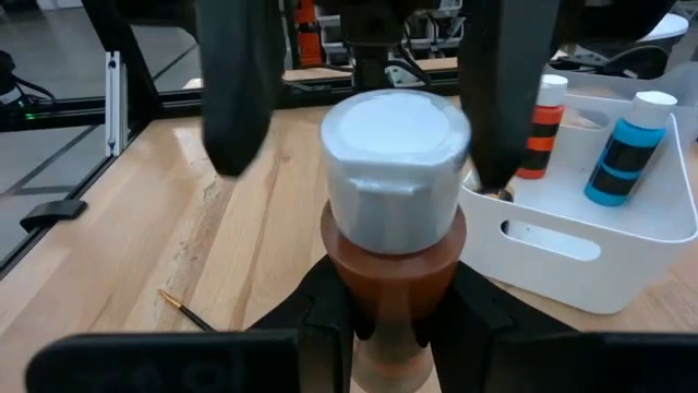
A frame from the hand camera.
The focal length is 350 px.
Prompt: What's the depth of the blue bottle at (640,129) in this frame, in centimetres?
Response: 28.3 centimetres, roughly.

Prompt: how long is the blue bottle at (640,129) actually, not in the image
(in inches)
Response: Estimated 4.0 inches.

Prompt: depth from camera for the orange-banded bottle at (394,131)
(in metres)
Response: It's roughly 0.059 metres from the lens.

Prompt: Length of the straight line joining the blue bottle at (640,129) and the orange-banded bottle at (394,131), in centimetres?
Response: Looks like 32.3 centimetres.

